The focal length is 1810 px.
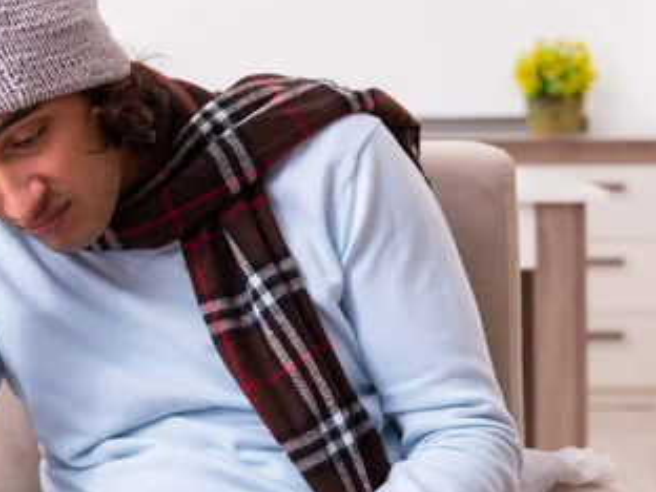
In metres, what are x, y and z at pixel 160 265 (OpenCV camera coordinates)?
(-0.16, 0.02, 1.68)

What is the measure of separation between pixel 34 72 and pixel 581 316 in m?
1.94

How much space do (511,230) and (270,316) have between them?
0.38m

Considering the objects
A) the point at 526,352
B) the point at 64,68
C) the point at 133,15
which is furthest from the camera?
the point at 133,15

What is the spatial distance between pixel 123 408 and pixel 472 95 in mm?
3724

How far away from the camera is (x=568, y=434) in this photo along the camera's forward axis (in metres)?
3.21

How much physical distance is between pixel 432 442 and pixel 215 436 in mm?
202

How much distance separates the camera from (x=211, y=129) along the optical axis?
168 centimetres

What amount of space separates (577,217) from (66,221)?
1815mm

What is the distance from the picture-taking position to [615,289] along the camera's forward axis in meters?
4.94

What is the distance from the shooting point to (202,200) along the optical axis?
64.9 inches

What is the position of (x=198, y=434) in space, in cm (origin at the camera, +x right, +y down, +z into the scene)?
(-12, 17, 165)

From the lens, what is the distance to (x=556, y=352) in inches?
129

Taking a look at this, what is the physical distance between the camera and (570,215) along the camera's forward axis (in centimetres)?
325

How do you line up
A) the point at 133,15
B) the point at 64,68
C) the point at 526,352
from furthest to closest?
the point at 133,15 > the point at 526,352 > the point at 64,68

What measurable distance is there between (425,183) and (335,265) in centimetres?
13

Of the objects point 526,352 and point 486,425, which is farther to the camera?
point 526,352

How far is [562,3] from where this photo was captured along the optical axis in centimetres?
529

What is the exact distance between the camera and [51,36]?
59.4 inches

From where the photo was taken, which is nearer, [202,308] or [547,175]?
[202,308]

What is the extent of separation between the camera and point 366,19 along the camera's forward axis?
17.2 feet

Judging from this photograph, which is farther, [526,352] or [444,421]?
[526,352]

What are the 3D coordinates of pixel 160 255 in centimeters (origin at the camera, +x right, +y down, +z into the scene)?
(-16, 1, 168)
